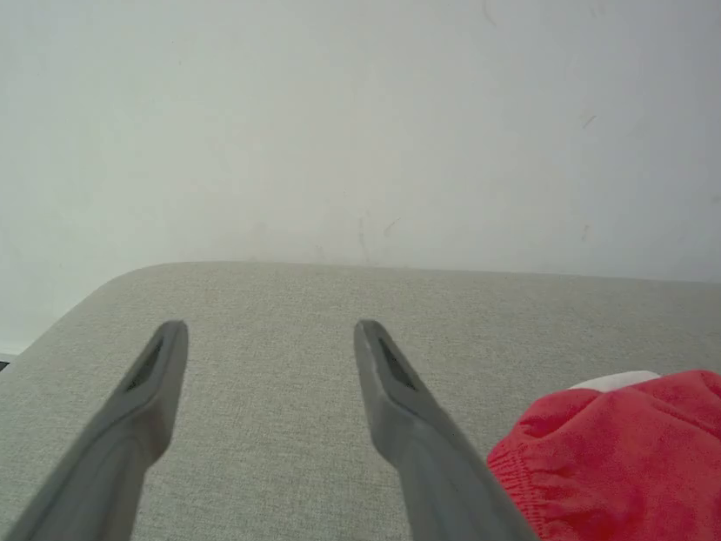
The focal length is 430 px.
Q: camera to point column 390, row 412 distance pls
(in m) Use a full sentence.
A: Measured from the camera, point column 390, row 412 is 0.08 meters away.
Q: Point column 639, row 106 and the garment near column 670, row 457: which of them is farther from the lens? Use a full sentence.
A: Comparing how far point column 639, row 106 and the garment near column 670, row 457 are from the camera, the farther is point column 639, row 106.
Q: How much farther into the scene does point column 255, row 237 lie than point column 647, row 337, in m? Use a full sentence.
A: Along the optical axis, point column 255, row 237 is offset behind point column 647, row 337 by 0.28 meters.
